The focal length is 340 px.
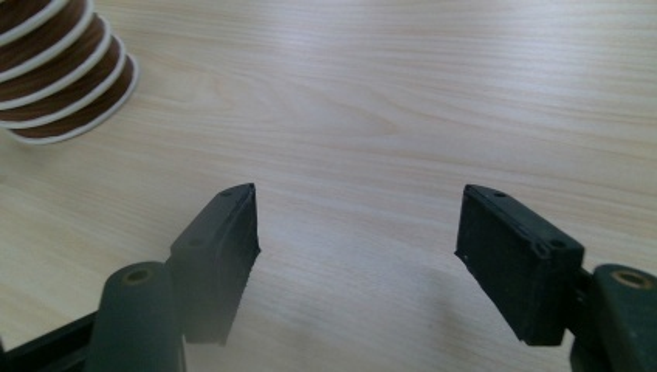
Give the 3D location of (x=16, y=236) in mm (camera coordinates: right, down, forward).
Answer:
(-154, 25, 165)

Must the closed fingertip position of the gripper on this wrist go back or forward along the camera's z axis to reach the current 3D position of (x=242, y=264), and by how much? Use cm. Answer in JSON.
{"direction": "back", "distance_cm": 2.3}

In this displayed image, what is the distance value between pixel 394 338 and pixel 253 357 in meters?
0.052

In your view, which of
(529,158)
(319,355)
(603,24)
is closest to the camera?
(319,355)

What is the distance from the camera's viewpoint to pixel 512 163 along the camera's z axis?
15.1 cm

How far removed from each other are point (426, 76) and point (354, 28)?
0.218 ft

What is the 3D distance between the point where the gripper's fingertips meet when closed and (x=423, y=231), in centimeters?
4.3

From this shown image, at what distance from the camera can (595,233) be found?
0.129m

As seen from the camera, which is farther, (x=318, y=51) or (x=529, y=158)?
(x=318, y=51)

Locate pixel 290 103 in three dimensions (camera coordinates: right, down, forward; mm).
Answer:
(-21, -47, 190)

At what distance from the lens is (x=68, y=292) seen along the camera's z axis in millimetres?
146

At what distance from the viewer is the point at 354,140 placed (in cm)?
17.0

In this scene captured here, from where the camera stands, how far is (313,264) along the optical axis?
138 mm

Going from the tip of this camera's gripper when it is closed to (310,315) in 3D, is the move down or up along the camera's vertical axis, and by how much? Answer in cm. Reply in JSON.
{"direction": "down", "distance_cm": 4.1}

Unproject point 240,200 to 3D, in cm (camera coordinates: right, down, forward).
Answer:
(-2.3, 0.4, 9.0)

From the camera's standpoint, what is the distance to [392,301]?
126mm

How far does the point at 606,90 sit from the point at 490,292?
14.7 centimetres

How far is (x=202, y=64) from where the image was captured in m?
0.222

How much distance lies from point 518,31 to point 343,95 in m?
0.113

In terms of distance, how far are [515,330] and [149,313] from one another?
0.075 m

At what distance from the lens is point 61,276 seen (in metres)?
0.150

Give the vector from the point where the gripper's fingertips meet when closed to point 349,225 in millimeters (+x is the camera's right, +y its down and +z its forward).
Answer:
(1, 8, 33)

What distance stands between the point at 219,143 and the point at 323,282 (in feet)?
0.316

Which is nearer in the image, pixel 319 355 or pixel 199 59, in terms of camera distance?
pixel 319 355

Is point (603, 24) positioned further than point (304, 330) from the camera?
Yes

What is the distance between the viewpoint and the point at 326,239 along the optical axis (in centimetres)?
14.3

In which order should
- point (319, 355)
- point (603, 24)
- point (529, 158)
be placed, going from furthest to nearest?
point (603, 24)
point (529, 158)
point (319, 355)
